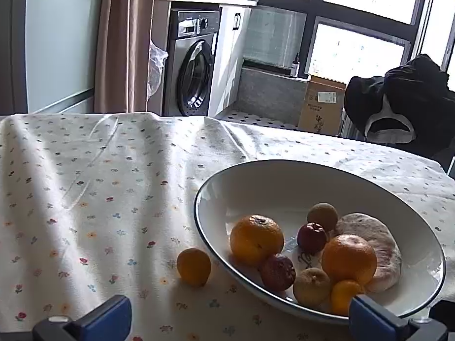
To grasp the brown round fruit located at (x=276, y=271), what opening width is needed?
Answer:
0.9 inches
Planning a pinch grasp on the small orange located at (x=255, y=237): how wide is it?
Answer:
1.5 inches
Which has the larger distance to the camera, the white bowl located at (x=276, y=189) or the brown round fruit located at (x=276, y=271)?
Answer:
The white bowl
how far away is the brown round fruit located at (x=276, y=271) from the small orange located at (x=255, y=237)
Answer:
1.2 inches
